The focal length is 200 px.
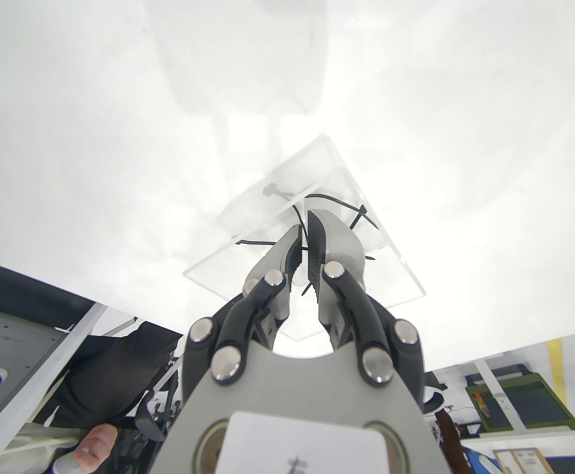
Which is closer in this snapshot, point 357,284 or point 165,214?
point 357,284

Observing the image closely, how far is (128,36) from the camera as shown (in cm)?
7.8

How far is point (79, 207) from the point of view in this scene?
12.5cm

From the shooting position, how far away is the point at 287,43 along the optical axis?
0.261 feet

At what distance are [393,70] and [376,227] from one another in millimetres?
85

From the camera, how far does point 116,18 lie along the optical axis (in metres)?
0.07

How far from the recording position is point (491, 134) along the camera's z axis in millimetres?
100

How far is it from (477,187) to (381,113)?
0.249ft

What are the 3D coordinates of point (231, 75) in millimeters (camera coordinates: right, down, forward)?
(-31, -63, 86)

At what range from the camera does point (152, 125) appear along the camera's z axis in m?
0.10

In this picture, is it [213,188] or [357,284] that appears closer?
[357,284]

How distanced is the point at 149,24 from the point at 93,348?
993 millimetres

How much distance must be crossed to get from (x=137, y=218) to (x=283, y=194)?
0.320 feet

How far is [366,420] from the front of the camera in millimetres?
47

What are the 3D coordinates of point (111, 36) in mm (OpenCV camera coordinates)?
(-76, -73, 78)

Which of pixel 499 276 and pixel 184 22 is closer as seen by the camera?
pixel 184 22

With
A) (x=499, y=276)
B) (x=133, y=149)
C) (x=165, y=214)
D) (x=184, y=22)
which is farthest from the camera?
(x=499, y=276)

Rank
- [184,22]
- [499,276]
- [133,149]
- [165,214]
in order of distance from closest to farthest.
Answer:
[184,22] → [133,149] → [165,214] → [499,276]

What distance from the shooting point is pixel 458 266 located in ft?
0.52

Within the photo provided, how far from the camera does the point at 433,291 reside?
179 mm

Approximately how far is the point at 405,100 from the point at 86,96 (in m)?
0.14

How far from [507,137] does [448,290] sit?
132mm

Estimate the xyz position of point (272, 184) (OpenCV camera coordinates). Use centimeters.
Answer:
(-1.9, -2.1, 11.6)
